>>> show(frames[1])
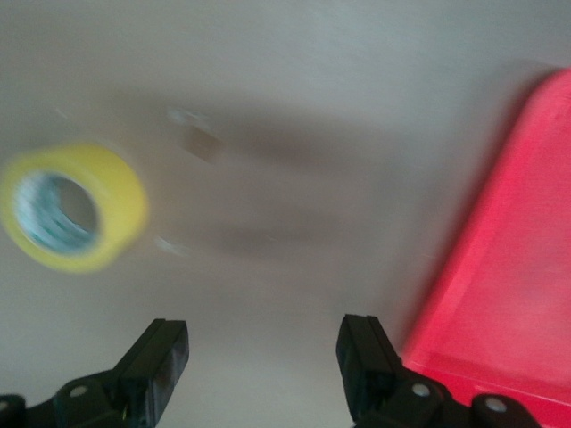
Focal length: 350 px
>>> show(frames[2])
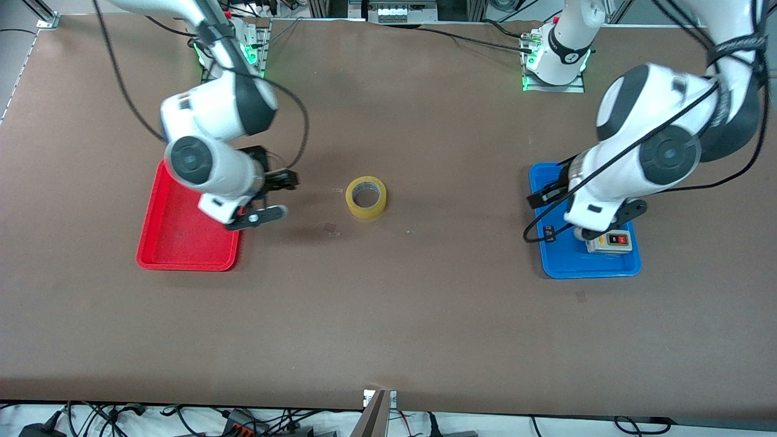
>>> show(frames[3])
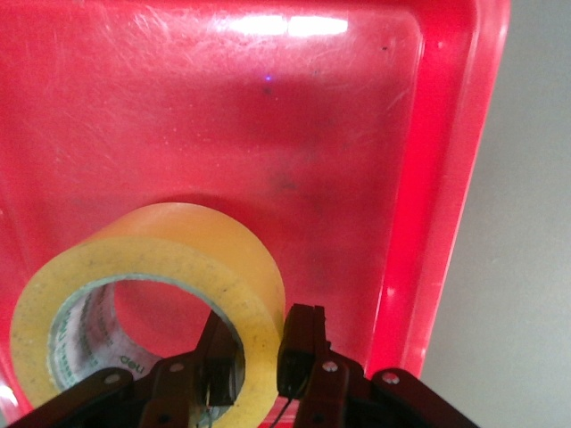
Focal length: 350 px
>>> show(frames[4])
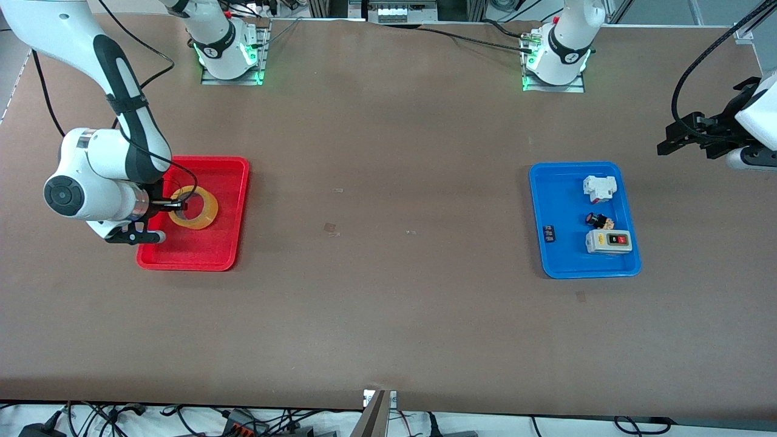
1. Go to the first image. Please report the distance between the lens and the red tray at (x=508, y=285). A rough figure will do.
13 inches
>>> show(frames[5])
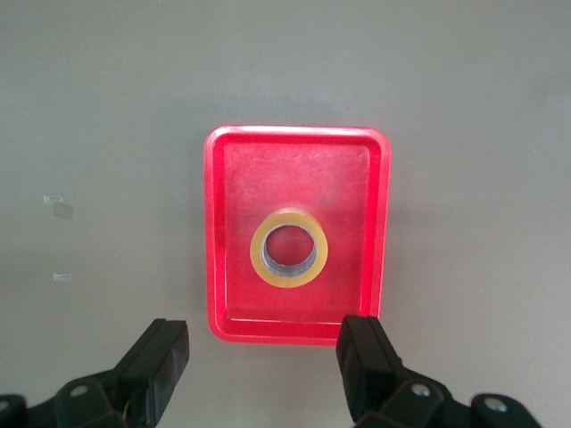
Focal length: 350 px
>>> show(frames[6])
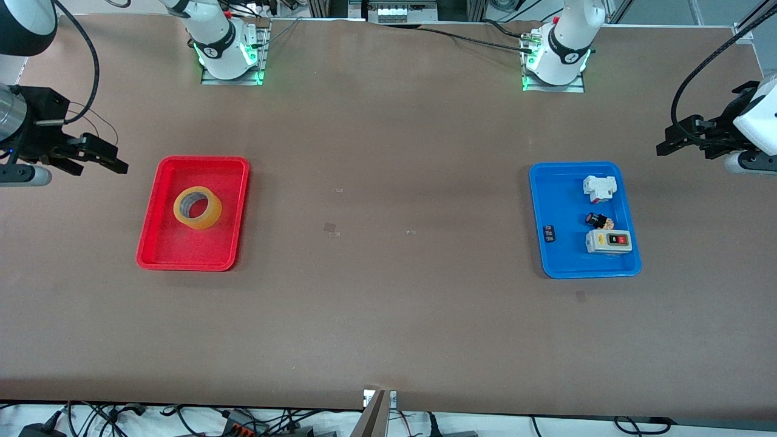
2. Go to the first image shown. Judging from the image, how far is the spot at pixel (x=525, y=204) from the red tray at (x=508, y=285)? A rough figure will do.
3 inches
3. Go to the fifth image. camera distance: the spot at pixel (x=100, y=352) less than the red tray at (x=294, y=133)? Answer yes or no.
No
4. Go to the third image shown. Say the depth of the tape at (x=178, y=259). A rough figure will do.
5 inches
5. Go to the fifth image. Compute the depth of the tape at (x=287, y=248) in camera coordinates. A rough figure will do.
21 inches
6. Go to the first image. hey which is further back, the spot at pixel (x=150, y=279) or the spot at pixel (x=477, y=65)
The spot at pixel (x=150, y=279)
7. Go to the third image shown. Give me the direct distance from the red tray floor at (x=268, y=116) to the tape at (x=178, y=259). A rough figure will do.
4 inches
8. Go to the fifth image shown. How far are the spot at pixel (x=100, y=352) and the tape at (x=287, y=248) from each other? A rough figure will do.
15 inches
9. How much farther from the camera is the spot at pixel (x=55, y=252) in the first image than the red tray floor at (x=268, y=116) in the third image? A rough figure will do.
5 inches
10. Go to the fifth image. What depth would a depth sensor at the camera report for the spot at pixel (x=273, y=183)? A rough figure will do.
21 inches
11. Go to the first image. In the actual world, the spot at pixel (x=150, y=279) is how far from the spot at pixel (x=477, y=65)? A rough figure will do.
14 inches
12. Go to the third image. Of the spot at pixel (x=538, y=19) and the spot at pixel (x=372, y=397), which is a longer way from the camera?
The spot at pixel (x=538, y=19)
